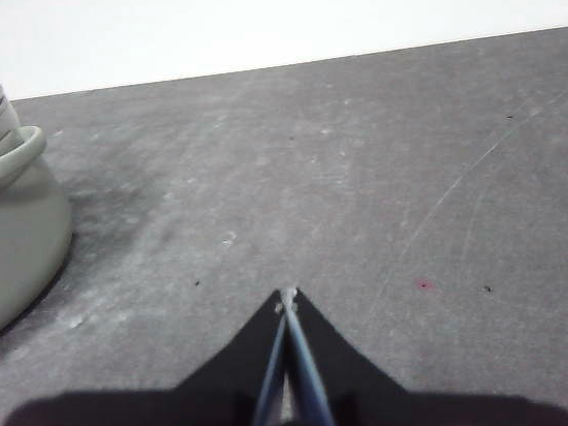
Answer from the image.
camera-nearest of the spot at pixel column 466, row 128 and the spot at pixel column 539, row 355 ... spot at pixel column 539, row 355
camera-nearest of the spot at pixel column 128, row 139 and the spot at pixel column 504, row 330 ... spot at pixel column 504, row 330
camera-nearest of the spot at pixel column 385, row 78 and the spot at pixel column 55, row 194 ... spot at pixel column 55, row 194
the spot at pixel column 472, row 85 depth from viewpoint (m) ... 0.547
